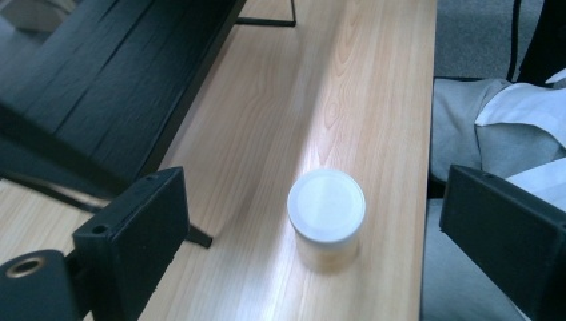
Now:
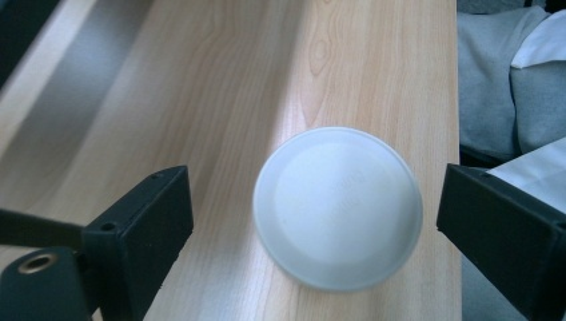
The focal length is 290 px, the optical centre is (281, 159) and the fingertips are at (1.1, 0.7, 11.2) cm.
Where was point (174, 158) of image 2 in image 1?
[228, 182]
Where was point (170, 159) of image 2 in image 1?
[226, 183]
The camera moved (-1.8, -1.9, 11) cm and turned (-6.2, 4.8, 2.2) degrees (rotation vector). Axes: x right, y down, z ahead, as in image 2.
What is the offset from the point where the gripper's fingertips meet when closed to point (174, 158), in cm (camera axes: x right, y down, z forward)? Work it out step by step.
In image 1: (228, 182)
Lens distortion: too large to triangulate
Depth by eye ~ 25.0 cm
Right of the camera = (x - centre x) * depth / focal length = (174 - 281) * 25.0 / 290 = -9.2 cm
Down from the camera = (y - centre y) * depth / focal length = (158 - 159) * 25.0 / 290 = -0.1 cm
Offset = (right, down, depth) - fingertips = (-9.2, -0.1, 25.0) - (1.1, 0.7, 11.2) = (-10.3, -0.8, 13.8) cm
Would the fingertips close on that exact spot? no
